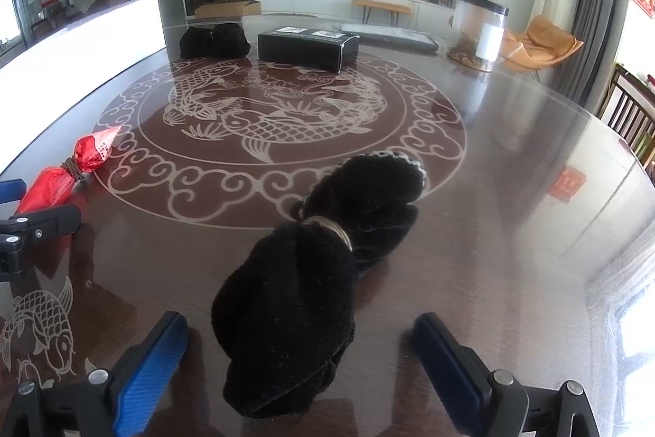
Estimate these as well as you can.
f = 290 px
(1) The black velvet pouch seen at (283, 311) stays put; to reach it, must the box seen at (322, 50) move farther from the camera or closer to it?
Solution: closer
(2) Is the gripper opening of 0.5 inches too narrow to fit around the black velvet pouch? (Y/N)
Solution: Y
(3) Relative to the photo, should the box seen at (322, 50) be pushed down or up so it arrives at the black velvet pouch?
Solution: down
